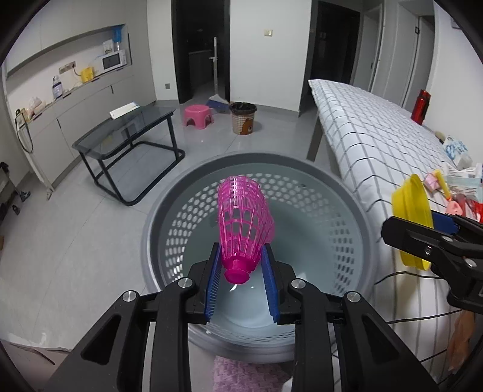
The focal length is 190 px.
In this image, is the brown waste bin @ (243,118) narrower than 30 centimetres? Yes.
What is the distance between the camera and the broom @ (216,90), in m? It's 1.915 metres away.
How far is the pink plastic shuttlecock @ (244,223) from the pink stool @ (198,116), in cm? I'd say 189.3 centimetres.
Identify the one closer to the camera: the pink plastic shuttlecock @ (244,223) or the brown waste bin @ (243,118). the pink plastic shuttlecock
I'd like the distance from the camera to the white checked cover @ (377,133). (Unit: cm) About 32.2 centimetres.
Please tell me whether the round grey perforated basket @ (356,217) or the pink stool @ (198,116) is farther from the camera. the pink stool
